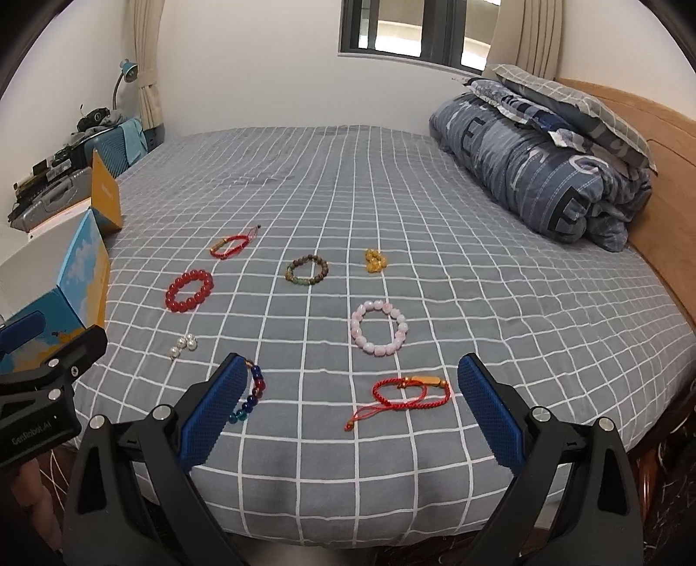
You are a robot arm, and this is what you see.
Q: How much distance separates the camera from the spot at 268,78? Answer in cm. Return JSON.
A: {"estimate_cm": 94.7}
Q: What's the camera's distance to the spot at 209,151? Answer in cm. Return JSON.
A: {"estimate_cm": 91.3}
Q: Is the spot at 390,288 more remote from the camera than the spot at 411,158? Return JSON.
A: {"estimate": false}
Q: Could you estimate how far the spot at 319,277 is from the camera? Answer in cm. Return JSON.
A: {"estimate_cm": 36.2}
